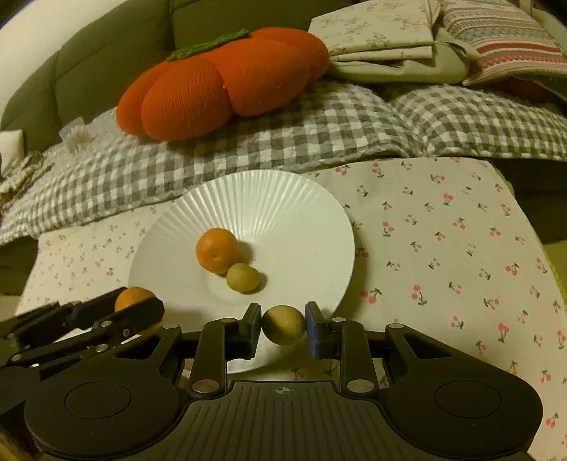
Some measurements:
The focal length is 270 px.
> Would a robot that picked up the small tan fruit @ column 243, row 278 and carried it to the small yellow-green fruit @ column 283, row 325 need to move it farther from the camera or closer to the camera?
Closer
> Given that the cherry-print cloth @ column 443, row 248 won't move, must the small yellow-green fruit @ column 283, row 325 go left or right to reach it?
Right
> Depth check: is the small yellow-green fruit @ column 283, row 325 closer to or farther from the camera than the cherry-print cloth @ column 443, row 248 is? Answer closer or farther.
Closer
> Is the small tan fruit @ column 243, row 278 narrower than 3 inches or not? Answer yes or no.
Yes
